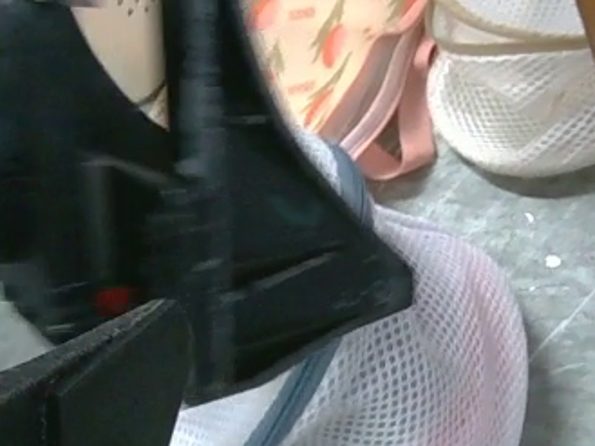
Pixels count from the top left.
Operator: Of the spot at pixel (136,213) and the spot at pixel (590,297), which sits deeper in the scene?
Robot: The farther one is the spot at pixel (590,297).
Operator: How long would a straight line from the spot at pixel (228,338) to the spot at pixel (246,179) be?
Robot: That's roughly 3.7 centimeters.
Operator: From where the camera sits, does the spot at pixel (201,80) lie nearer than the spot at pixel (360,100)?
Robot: yes
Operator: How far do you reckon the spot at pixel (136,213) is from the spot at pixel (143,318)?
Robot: About 5.9 centimeters.
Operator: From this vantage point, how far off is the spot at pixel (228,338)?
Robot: The spot at pixel (228,338) sits about 18.0 centimeters away.
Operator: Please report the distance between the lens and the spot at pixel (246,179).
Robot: 18.7 centimeters.
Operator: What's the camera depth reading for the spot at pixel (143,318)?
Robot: Roughly 14.1 centimeters.
